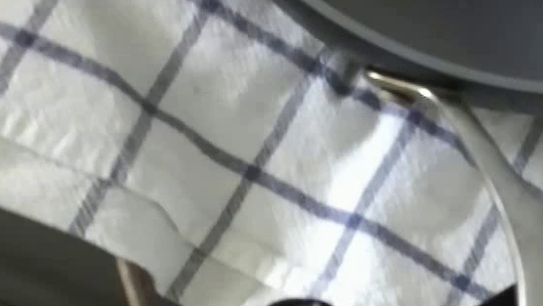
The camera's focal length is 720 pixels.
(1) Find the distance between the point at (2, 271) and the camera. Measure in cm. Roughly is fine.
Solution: Roughly 23cm from the viewpoint.
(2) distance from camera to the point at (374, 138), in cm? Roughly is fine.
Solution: About 23cm.
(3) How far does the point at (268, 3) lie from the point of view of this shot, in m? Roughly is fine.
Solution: Estimated at 0.24m.
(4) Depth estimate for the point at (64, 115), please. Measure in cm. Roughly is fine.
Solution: Roughly 21cm from the viewpoint.
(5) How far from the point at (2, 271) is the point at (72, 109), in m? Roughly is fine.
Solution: Close to 0.06m.
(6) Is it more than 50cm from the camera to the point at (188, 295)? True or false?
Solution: false
